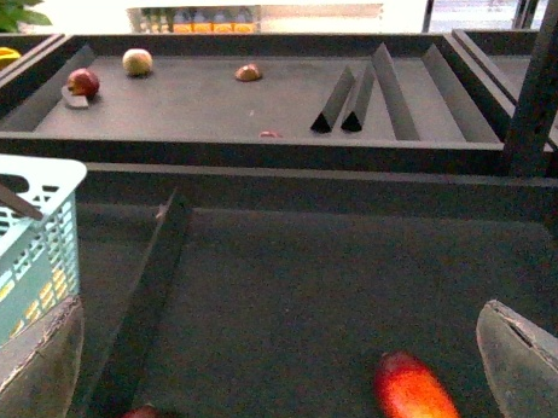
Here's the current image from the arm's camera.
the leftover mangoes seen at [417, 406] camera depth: 0.49 m
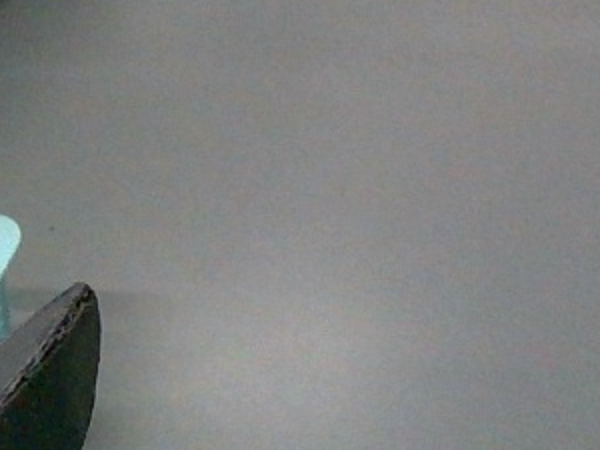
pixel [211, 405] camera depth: 0.74 m
